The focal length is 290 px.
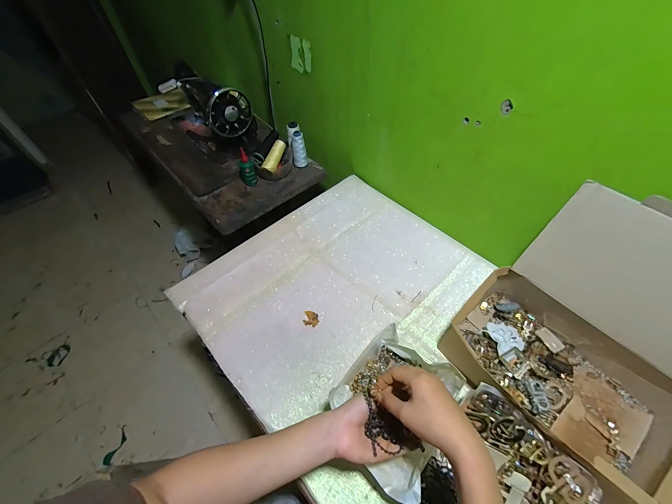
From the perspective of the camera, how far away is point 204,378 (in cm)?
123.4

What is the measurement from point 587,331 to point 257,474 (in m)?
0.576

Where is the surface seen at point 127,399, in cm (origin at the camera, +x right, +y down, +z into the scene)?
(-86.1, 60.9, 121.4)

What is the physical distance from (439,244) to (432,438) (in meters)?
0.513

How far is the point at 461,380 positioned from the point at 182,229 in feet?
4.750

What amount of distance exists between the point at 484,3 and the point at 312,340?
64.0 cm

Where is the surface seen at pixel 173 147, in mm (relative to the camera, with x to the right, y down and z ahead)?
(-557, -359, 1006)

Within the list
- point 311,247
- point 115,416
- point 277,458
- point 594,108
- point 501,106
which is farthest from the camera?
point 115,416

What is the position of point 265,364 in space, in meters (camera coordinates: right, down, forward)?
(-0.139, 0.223, 0.582)

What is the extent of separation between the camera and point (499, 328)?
0.565m

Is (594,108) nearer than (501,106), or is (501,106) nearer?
(594,108)

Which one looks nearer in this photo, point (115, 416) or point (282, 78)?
point (282, 78)

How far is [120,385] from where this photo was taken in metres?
1.251

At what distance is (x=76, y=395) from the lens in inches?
48.14

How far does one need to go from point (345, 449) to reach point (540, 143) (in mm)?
556

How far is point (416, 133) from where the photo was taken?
26.33 inches

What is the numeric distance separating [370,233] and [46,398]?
152.1 centimetres

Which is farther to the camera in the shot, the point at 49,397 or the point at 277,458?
the point at 49,397

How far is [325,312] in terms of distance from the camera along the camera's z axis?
641 mm

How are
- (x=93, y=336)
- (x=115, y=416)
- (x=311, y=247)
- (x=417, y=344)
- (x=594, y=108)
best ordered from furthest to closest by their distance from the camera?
(x=93, y=336), (x=115, y=416), (x=311, y=247), (x=417, y=344), (x=594, y=108)

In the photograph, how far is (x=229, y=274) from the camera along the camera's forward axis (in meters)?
0.701

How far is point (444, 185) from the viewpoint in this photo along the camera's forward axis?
0.698 metres

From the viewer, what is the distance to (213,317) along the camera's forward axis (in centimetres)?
64.5
